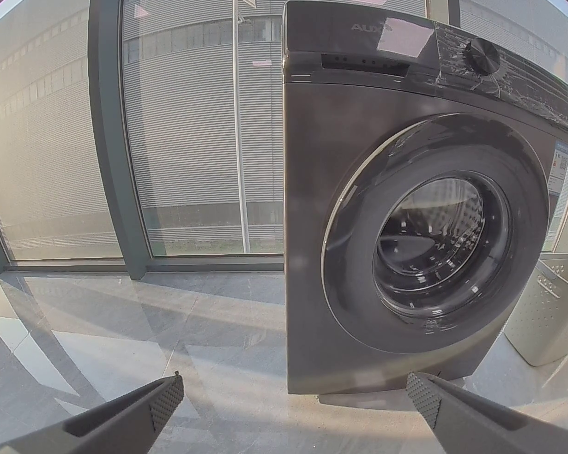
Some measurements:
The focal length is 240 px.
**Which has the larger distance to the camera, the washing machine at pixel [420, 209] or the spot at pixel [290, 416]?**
The spot at pixel [290, 416].

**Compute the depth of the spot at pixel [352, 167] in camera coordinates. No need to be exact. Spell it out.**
Thirty-four centimetres.

